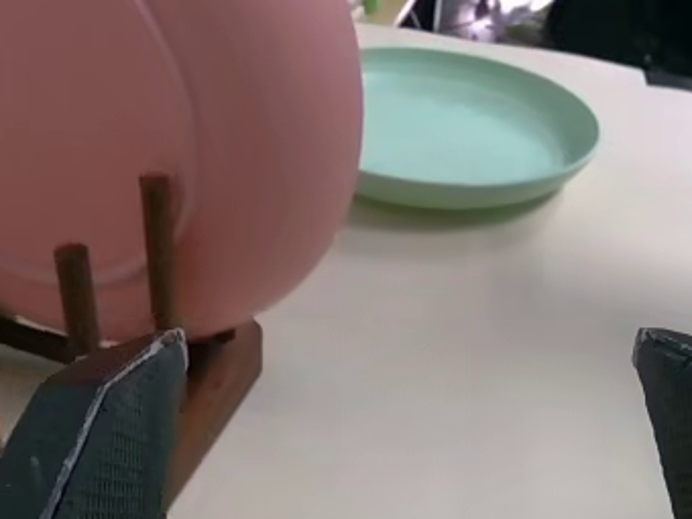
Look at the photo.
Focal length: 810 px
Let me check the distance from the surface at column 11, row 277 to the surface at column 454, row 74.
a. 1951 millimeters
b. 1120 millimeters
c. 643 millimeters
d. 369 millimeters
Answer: d
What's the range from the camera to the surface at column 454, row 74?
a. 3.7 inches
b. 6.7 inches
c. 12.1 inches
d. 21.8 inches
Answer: d
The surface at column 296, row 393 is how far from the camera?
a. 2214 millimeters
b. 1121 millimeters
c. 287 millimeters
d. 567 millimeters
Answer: c
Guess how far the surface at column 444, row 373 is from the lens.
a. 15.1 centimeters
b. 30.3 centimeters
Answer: b
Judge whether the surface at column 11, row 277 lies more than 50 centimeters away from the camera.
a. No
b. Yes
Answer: a
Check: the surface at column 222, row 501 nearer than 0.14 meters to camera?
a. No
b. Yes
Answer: a
